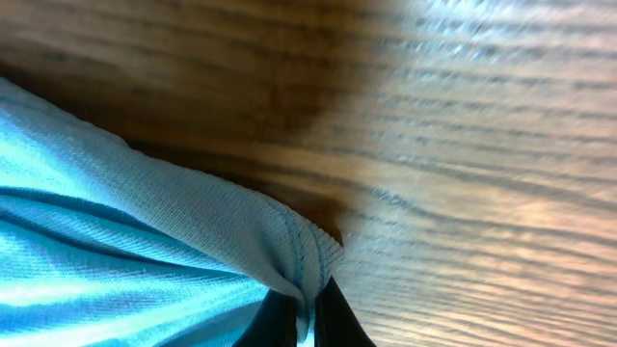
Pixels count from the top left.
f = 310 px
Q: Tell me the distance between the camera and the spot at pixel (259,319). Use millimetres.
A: 64
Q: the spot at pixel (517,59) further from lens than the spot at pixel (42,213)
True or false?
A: false
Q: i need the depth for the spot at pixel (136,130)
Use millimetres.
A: 75
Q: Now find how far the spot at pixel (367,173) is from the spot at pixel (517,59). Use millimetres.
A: 38
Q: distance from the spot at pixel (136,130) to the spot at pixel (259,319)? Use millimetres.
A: 52
